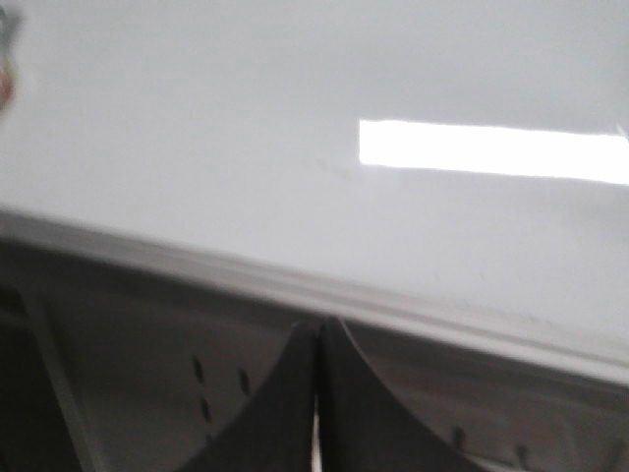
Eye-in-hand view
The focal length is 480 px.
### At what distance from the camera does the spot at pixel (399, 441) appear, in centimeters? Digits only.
6.8

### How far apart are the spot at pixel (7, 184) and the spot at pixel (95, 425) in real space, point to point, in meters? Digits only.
0.261

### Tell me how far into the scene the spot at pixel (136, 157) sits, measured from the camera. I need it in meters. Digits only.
0.301

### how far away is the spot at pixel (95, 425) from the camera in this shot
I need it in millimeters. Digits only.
459

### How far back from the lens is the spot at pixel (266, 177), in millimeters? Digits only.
281

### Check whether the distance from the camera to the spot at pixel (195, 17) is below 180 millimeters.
no

